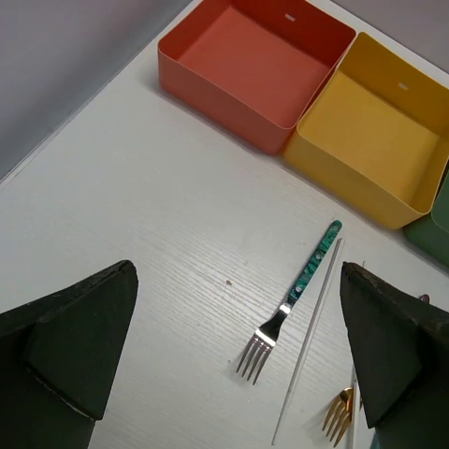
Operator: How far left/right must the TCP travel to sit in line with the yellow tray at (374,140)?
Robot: About 17.6 centimeters right.
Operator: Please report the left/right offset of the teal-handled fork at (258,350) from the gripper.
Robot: Probably 1.4 centimeters right.
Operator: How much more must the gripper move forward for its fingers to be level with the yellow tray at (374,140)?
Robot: 33.6 centimeters or so.
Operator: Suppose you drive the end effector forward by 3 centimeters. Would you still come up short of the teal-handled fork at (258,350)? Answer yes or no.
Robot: yes
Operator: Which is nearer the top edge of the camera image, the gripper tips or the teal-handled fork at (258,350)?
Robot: The gripper tips are nearer the top of the camera image than the teal-handled fork at (258,350).
